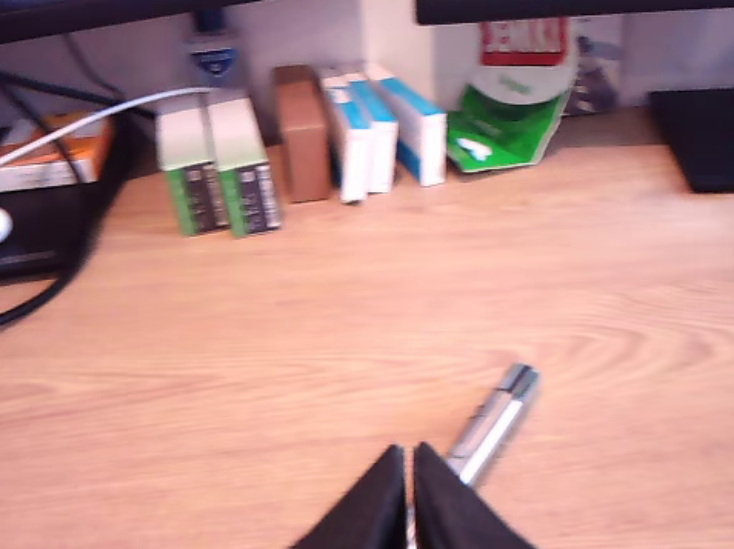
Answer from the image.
The range from the camera to the table at <191, 399> is 13 in.
The range from the camera to the metallic laser pointer at <490, 425> is 11 in.
The range from the camera to point <94, 263> is 18 in.
The range from the camera to point <702, 36> is 23 in.
The range from the camera to point <485, 506> is 4 in.
The range from the camera to point <116, 466> is 12 in.
In the real scene, the table at <191, 399> and the metallic laser pointer at <490, 425> are separated by 6 in, point to point.
distance from point <116, 466> to point <557, 512> is roughly 7 in
